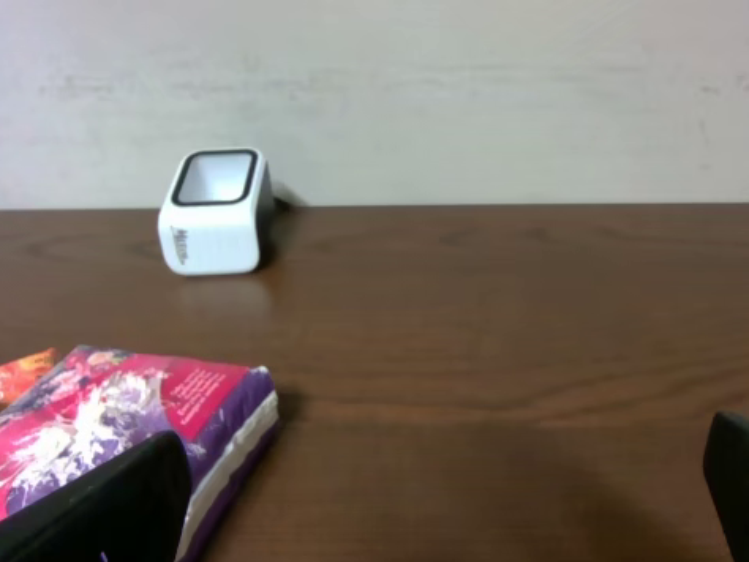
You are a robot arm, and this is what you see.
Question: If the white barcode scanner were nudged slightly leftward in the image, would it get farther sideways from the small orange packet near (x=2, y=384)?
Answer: No

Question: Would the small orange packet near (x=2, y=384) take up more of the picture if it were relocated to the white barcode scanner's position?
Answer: No

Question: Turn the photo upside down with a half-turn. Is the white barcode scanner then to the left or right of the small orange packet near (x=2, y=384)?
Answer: Left

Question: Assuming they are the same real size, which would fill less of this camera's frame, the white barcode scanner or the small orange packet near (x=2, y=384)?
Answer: The white barcode scanner

